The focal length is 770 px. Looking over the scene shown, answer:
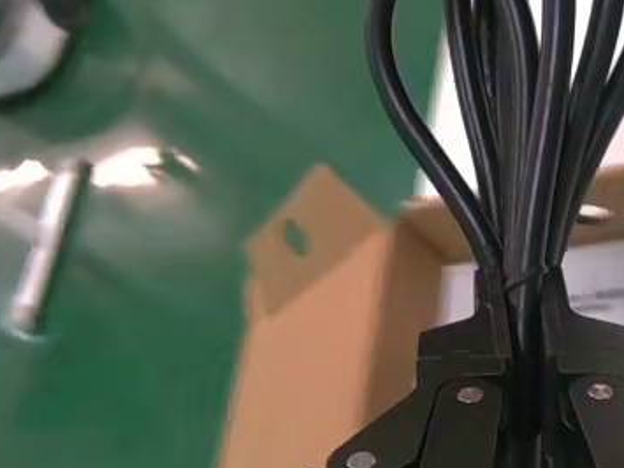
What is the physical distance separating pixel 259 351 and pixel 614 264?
0.831ft

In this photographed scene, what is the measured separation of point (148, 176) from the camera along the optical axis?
6.353ft

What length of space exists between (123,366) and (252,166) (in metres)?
0.501

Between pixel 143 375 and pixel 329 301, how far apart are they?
1.310 m

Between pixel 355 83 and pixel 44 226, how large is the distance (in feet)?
2.784

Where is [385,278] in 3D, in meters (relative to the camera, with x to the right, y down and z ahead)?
(0.035, 0.021, 0.354)

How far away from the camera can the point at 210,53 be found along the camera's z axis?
203.1cm

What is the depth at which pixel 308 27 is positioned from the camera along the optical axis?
1868 mm

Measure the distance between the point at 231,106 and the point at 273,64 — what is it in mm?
140

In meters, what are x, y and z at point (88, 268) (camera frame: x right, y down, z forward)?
(-0.501, 0.084, 1.902)

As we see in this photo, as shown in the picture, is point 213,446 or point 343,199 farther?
point 213,446

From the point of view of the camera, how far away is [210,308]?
63.95 inches

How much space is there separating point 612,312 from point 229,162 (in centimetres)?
152.6

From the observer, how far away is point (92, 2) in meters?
2.482

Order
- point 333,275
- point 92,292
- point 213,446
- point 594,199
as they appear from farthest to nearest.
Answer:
point 92,292 → point 213,446 → point 333,275 → point 594,199

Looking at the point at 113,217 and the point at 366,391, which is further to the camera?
the point at 113,217

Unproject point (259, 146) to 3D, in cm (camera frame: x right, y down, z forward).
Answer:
(-10.7, -18.9, 176.1)

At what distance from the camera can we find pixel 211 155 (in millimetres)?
1841

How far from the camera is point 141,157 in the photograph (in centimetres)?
199.2

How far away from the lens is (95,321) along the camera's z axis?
1.803 meters

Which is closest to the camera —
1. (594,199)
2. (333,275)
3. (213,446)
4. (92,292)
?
(594,199)

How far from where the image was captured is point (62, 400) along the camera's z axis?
1742 mm
